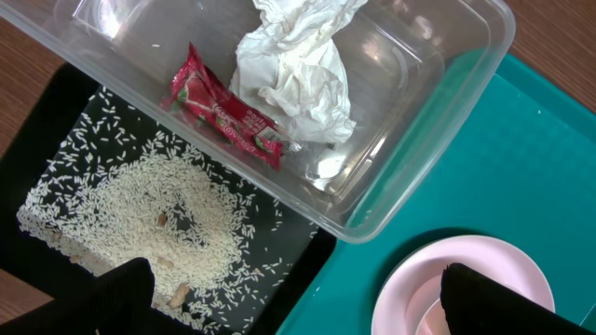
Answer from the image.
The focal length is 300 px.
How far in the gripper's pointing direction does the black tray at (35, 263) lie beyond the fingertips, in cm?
roughly 14.5 cm
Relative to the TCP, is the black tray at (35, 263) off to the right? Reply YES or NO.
NO
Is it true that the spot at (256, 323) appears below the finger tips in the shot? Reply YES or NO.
YES
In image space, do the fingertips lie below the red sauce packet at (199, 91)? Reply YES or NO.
YES
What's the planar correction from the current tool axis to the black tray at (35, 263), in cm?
left by 25.2 cm; down by 13.6 cm
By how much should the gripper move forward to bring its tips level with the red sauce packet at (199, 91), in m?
roughly 0.188 m
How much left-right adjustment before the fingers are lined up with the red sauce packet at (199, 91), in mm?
left by 85 mm
